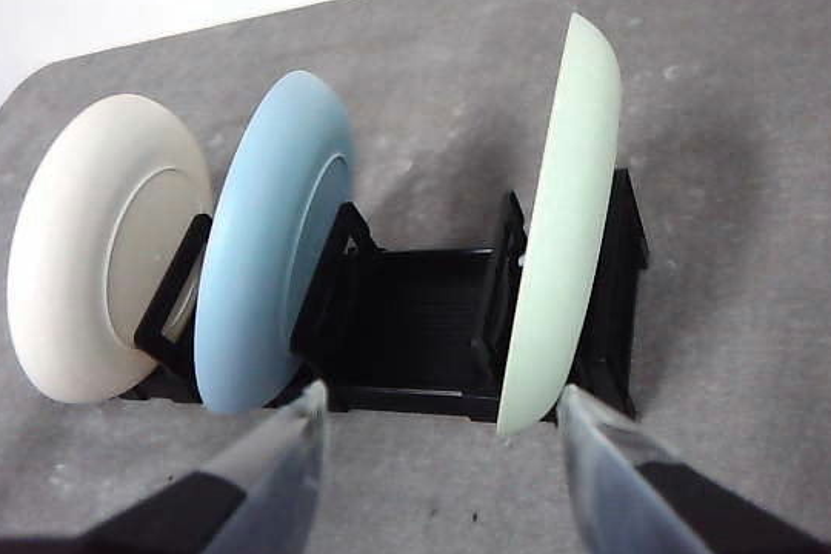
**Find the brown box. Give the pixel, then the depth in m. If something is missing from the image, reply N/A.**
N/A

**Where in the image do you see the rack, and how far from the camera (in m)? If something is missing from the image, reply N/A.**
(x=420, y=323), 0.453 m

